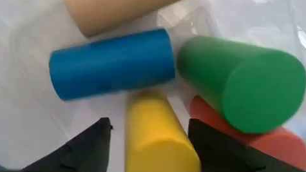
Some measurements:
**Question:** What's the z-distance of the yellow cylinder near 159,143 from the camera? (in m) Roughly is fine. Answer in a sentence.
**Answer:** The yellow cylinder near 159,143 lies at roughly 0.07 metres from the camera.

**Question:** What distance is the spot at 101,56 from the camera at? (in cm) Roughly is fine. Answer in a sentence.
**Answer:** The distance from the camera to the spot at 101,56 is 10 centimetres.

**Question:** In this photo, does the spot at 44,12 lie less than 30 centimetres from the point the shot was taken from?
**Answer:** Yes

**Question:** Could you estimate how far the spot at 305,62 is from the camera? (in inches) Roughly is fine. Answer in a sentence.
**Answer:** Measured from the camera, the spot at 305,62 is 6 inches away.

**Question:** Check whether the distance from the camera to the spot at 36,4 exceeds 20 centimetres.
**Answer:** No

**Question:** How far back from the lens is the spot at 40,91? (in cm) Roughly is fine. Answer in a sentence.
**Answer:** In this image, the depth of the spot at 40,91 is roughly 14 centimetres.

